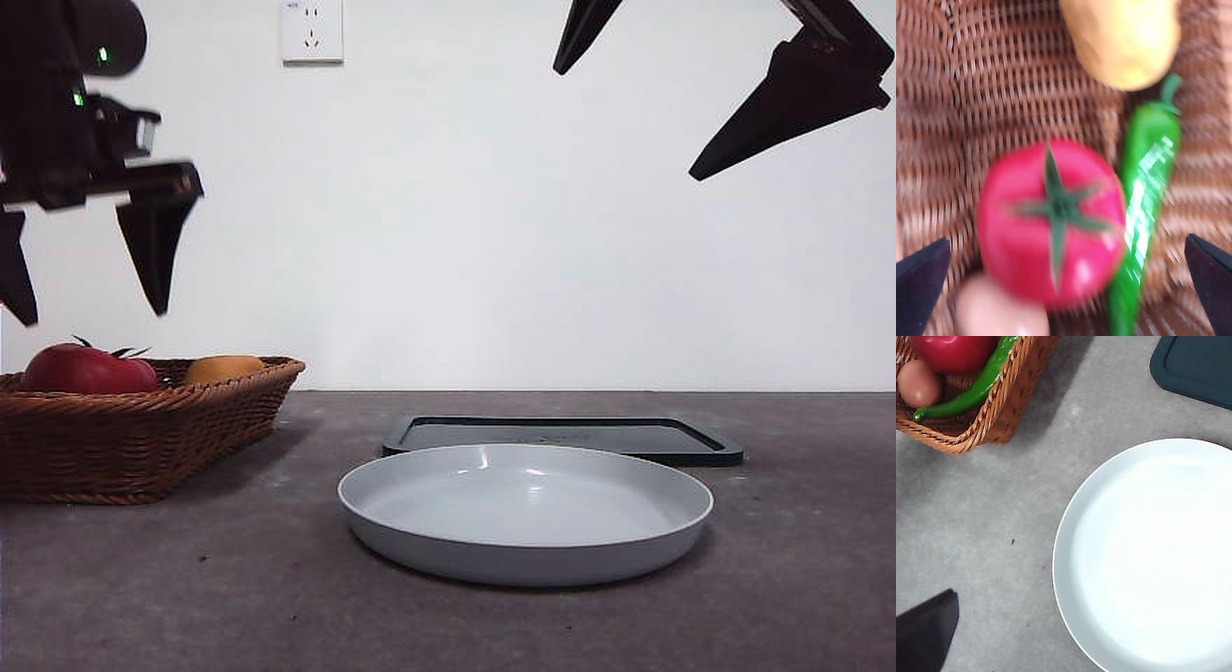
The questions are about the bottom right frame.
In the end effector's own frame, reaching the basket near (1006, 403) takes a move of 0.094 m left, 0.021 m up and 0.281 m forward.
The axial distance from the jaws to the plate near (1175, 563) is 0.169 m.
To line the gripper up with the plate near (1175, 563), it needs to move 0.050 m right.
